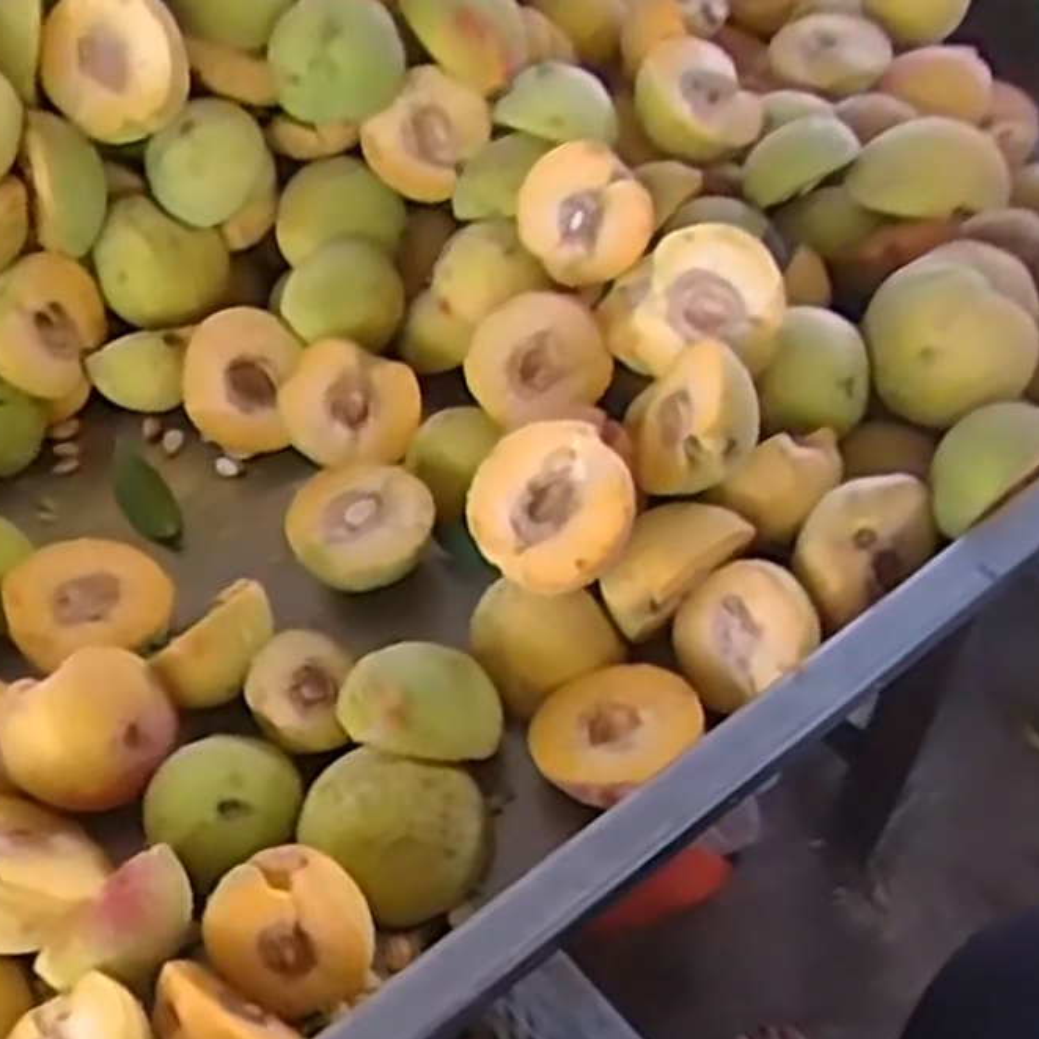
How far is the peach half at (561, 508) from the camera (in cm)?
45.0
